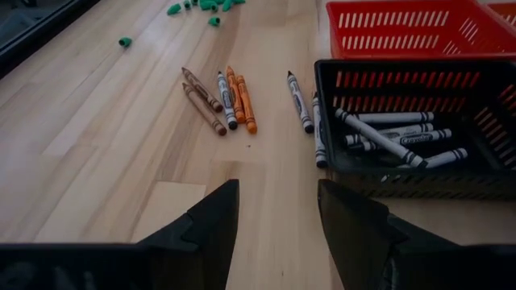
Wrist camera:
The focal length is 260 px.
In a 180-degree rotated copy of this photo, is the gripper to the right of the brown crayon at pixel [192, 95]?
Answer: no
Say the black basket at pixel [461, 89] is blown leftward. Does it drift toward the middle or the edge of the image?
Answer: the middle
